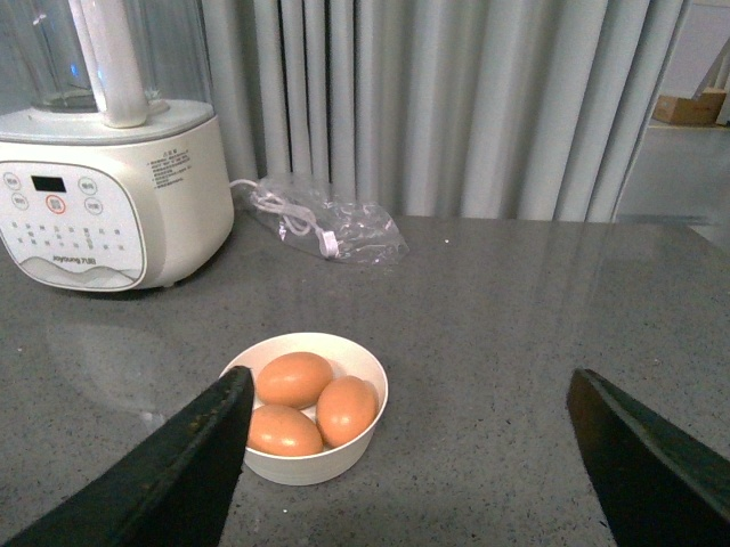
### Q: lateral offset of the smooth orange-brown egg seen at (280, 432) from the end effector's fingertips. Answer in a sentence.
Compared with the fingertips, the smooth orange-brown egg seen at (280, 432) sits off to the side by 2.4 in to the left.

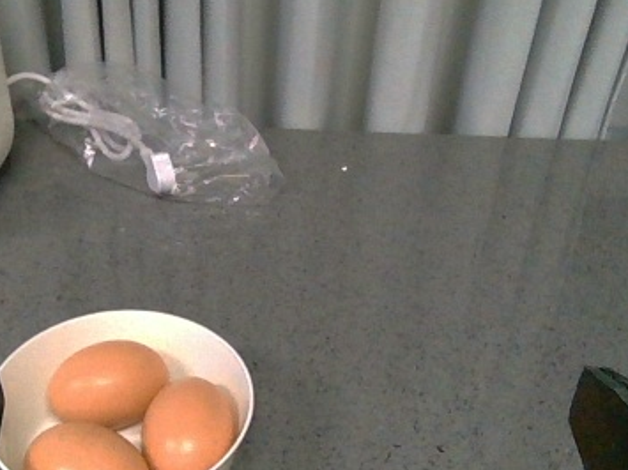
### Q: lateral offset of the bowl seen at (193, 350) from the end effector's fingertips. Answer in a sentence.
Compared with the fingertips, the bowl seen at (193, 350) sits off to the side by 0.8 in to the left.

